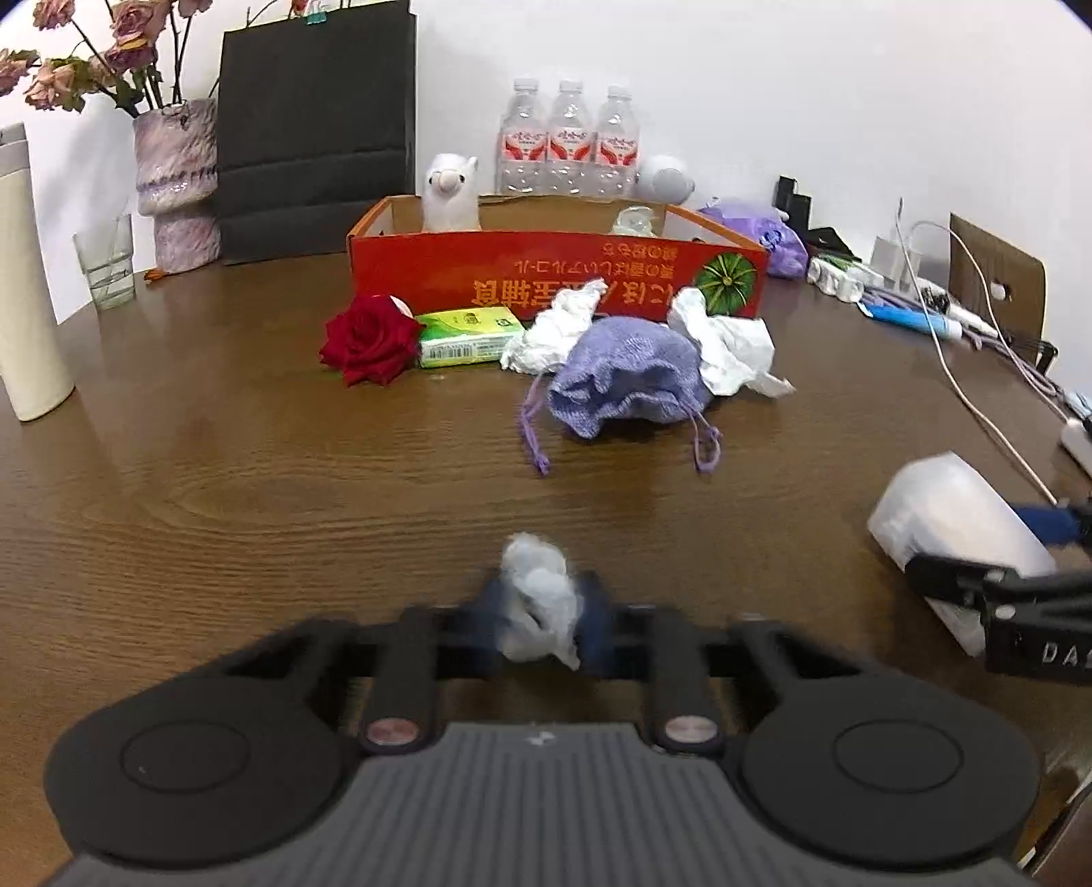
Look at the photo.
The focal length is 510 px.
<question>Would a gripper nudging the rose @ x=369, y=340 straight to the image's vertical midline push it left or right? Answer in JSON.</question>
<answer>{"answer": "right"}</answer>
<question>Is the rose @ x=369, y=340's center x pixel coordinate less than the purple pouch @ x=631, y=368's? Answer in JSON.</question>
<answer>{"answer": "yes"}</answer>
